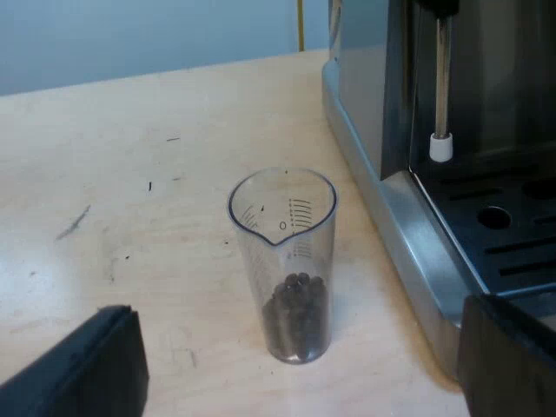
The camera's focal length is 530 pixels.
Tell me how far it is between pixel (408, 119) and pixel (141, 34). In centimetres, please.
83.5
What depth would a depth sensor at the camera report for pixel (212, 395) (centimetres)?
30.0
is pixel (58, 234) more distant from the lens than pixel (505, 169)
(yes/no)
yes
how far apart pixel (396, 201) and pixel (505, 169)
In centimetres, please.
7.5
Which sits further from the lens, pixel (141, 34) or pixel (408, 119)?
pixel (141, 34)
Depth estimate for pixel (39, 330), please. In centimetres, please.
34.3
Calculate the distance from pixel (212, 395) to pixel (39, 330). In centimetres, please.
12.8
